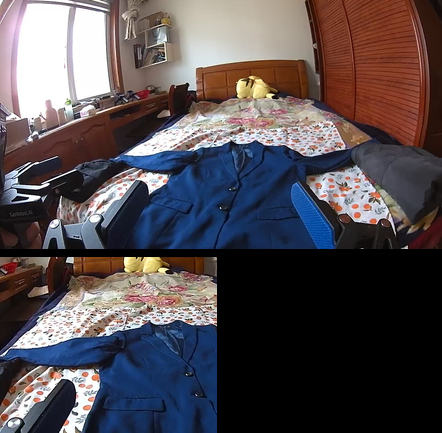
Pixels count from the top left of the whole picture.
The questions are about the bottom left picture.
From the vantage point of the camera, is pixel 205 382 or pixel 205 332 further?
pixel 205 332

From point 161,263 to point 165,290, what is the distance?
0.582 meters

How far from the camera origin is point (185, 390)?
1.372 ft

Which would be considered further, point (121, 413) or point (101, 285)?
point (101, 285)

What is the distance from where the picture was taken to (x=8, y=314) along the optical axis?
1390 millimetres

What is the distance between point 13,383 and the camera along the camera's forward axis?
0.523 meters

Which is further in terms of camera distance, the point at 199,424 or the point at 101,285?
the point at 101,285

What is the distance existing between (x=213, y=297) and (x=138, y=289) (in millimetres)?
580

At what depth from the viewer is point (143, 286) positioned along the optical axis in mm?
1482

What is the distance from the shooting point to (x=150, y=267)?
172.9 cm

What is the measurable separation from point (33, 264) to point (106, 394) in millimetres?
1914

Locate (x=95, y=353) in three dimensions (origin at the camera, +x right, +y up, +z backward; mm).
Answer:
(-41, -28, -600)

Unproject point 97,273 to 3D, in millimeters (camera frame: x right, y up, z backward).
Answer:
(-129, 672, -1800)

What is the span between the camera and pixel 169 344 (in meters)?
0.641

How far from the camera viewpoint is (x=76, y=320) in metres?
0.955

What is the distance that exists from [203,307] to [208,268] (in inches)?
49.48

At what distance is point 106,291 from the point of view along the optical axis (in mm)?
1452

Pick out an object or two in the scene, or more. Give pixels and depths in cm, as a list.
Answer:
- bed [111, 317]: 89.9 cm
- navy blazer [162, 418]: 35.2 cm
